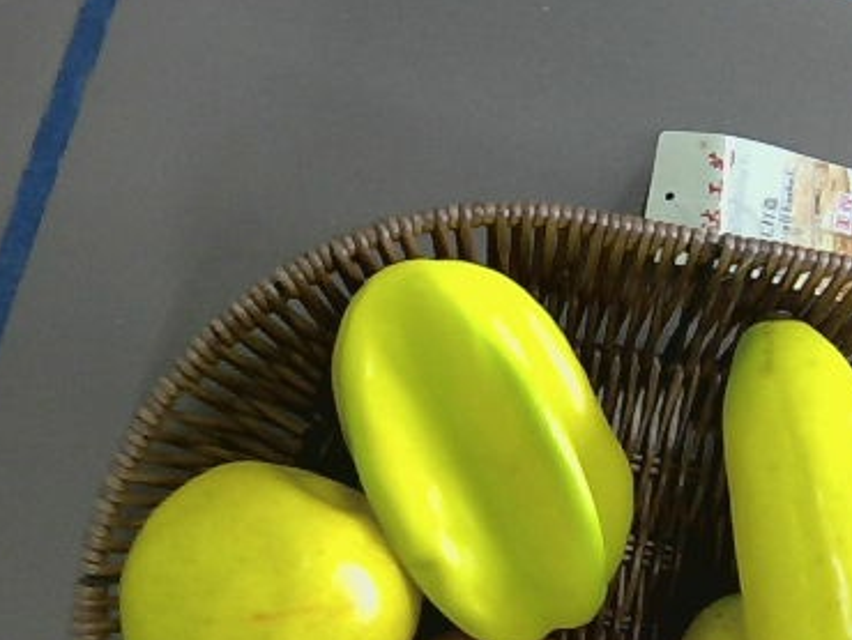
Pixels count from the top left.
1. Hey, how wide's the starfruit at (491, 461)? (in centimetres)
About 6.2 cm across.
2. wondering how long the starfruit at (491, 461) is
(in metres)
0.100 m or so.
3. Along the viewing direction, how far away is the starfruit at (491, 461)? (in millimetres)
Looks like 253 mm.
